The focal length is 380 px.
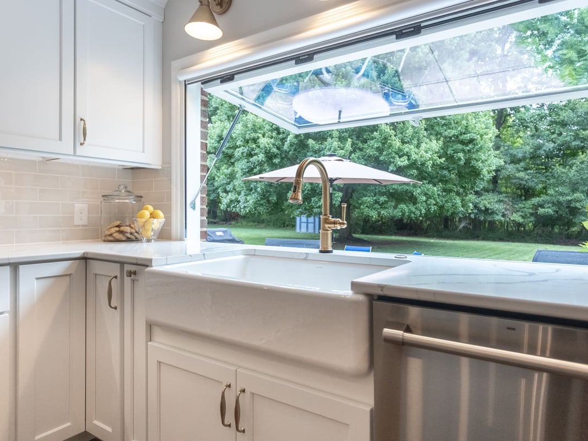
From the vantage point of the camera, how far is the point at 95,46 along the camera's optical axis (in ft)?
6.65

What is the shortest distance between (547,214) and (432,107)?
0.69 metres

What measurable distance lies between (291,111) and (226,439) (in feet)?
5.46

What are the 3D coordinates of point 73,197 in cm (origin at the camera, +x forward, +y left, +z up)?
(224, 127, 13)

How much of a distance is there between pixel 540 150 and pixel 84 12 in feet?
7.32

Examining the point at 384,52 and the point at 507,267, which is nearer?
the point at 507,267

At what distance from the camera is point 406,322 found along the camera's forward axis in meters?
0.86

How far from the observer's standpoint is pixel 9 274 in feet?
4.97

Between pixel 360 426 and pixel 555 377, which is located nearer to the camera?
pixel 555 377

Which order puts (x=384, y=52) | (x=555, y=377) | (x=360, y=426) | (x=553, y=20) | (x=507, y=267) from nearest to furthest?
(x=555, y=377) < (x=360, y=426) < (x=507, y=267) < (x=553, y=20) < (x=384, y=52)

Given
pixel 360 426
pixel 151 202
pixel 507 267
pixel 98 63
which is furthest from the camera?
pixel 151 202

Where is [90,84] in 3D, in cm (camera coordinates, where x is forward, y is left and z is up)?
(201, 105, 71)

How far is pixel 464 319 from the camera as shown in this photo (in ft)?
2.60

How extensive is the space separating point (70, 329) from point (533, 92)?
2180 millimetres

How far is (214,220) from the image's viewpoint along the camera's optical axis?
2.67m

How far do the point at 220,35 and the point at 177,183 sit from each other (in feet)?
3.08

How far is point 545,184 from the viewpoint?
1452 millimetres

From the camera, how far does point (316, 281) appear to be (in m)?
1.63

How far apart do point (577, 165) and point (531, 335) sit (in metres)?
0.99

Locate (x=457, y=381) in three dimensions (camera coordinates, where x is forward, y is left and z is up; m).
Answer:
(0.81, -0.35, -0.34)

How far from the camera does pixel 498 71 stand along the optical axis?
1.51 meters

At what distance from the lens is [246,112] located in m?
2.89
